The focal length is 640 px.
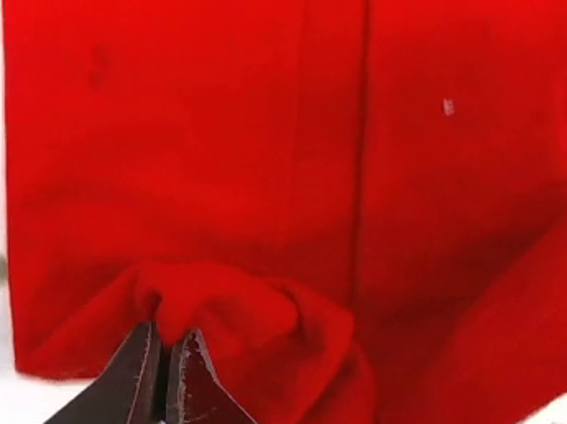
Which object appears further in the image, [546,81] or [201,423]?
[546,81]

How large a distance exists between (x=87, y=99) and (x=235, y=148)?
46mm

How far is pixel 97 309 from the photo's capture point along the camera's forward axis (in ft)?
0.58

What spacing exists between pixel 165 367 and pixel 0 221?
9.1 centimetres

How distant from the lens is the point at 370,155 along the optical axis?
0.703 feet

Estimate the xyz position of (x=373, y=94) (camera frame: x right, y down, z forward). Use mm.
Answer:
(28, -37, 210)

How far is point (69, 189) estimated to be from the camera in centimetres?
17.9

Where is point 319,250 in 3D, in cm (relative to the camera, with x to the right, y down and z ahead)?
(1.1, 1.3, 21.7)

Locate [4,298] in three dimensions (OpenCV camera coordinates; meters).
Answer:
(-0.083, 0.026, 0.181)

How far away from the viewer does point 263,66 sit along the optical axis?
194mm

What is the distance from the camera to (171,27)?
18.2cm

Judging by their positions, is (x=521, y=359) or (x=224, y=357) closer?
(x=224, y=357)

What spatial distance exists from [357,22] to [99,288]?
114mm

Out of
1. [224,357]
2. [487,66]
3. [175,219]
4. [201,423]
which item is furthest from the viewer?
[487,66]

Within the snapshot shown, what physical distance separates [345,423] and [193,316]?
7.3 centimetres

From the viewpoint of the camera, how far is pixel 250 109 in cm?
19.5

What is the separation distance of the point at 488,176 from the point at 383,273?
50 millimetres

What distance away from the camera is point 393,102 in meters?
0.21

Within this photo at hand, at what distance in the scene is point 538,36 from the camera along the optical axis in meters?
0.23

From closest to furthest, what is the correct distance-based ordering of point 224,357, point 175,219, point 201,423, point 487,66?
point 201,423
point 224,357
point 175,219
point 487,66

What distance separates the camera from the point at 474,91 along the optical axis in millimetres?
224

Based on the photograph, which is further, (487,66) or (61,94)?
(487,66)

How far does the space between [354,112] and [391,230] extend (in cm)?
4.2
